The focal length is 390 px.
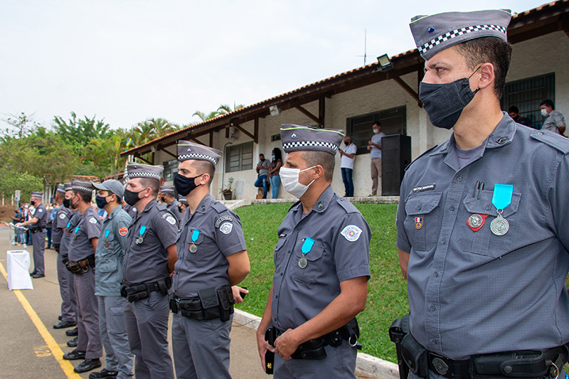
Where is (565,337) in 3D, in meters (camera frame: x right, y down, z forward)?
(0.95, 0.50, 1.33)

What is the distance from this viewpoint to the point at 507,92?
29.9 ft

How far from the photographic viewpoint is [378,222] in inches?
293

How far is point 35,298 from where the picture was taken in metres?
7.93

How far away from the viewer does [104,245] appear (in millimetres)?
4426

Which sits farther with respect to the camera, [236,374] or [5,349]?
[5,349]

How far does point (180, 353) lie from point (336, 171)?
9.91 metres

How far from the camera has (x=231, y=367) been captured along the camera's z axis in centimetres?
434

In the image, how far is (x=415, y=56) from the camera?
8.49m

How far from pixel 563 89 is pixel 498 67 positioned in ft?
27.8

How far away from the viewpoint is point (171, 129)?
3438cm

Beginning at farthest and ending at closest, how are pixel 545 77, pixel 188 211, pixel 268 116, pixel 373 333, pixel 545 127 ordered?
pixel 268 116 > pixel 545 77 > pixel 545 127 > pixel 373 333 > pixel 188 211

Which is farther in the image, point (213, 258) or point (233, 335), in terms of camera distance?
point (233, 335)

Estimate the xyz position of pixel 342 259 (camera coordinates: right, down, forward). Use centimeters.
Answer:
(32, 39, 218)

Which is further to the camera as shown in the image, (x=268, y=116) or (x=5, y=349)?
(x=268, y=116)

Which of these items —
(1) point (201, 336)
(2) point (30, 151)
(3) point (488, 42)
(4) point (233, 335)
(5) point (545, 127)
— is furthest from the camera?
(2) point (30, 151)

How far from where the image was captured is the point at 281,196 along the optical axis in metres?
14.3

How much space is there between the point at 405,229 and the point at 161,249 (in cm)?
276

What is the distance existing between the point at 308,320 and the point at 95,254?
3.48 metres

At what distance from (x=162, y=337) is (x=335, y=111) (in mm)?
10595

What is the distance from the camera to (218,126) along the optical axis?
1703 centimetres

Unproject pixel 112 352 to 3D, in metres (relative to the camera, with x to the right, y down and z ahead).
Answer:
(-1.89, 1.80, 4.32)

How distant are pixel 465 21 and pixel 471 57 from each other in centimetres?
14
